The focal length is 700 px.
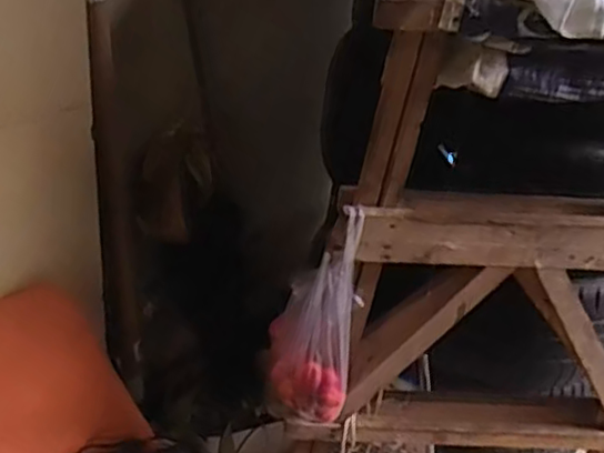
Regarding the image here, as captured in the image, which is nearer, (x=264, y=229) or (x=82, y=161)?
(x=82, y=161)

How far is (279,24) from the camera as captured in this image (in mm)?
1416

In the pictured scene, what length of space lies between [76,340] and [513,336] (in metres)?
0.817

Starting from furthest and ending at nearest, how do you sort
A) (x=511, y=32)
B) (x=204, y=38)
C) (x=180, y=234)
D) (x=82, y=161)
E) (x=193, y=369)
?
1. (x=193, y=369)
2. (x=180, y=234)
3. (x=204, y=38)
4. (x=82, y=161)
5. (x=511, y=32)

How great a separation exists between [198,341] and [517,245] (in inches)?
32.31

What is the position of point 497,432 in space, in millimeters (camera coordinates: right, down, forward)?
(338, 358, 1277)

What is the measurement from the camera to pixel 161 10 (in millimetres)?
1252

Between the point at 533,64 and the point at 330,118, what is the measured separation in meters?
0.602

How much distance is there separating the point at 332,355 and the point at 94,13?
2.220 ft

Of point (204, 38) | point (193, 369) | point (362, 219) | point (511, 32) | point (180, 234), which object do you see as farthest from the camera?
point (193, 369)

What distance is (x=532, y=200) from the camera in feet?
3.903

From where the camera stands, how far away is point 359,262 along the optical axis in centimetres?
110.6

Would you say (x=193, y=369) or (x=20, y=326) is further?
(x=193, y=369)

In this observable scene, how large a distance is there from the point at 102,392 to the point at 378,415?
1.646 feet

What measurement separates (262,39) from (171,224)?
0.430 m

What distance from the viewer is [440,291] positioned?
113.1 centimetres

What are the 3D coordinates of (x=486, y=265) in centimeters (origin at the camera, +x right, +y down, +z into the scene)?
(27.7, 5.9, 110.0)

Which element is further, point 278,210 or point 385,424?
point 278,210

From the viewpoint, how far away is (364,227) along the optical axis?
1.046 m

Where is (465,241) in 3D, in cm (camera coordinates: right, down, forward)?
(24.1, 2.2, 107.5)

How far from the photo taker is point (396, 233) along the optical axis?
3.482 feet

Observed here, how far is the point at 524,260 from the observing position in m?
1.104

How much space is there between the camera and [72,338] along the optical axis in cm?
124.1
